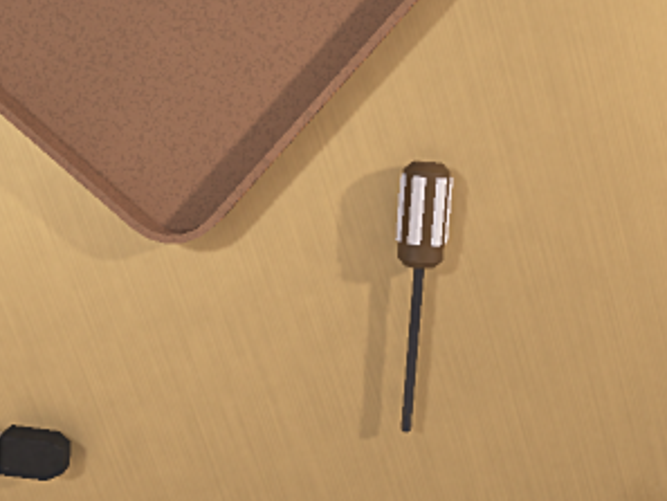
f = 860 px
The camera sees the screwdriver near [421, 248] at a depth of 33 centimetres.
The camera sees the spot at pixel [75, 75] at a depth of 34 centimetres.
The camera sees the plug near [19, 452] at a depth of 36 centimetres.
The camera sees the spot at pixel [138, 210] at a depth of 35 centimetres.
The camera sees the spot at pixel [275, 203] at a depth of 35 centimetres.
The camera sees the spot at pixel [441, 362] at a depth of 36 centimetres.
